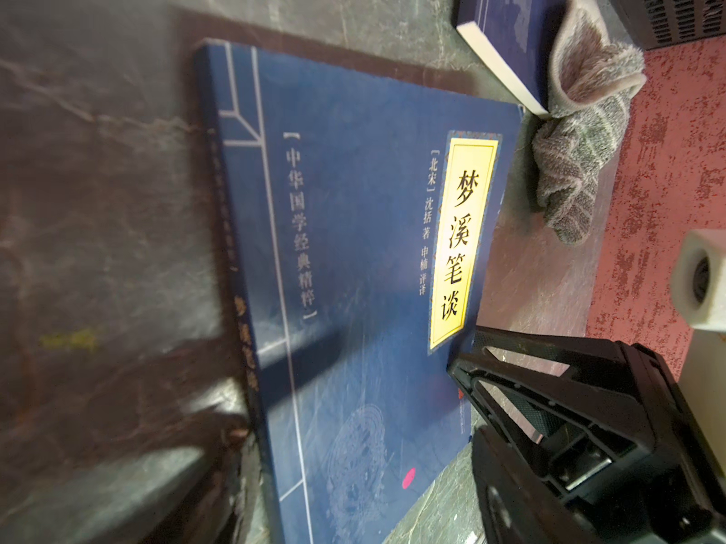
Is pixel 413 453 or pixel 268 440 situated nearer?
pixel 268 440

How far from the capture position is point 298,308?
90mm

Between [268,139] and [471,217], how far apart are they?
0.340 ft

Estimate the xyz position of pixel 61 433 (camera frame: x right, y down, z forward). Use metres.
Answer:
(-0.064, 0.032, 0.066)

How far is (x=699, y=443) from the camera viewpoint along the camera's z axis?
0.127m

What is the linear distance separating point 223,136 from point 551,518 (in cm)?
10.2

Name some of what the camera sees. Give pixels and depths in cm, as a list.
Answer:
- crumpled grey cloth [580, 141]: 20.7 cm

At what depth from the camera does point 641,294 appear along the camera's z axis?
0.535 metres

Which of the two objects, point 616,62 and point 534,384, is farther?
point 616,62

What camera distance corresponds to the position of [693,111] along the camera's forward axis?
1.467 feet

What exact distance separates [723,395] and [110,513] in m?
0.209

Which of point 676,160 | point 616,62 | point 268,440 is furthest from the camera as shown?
point 676,160

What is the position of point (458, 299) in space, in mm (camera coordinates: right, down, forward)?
(50, 13, 157)

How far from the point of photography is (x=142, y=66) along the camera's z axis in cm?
6.4

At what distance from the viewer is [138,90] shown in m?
0.064

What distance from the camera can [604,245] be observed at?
55.7 centimetres

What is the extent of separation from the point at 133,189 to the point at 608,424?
0.584 ft

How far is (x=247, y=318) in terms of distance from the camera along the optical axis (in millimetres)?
82
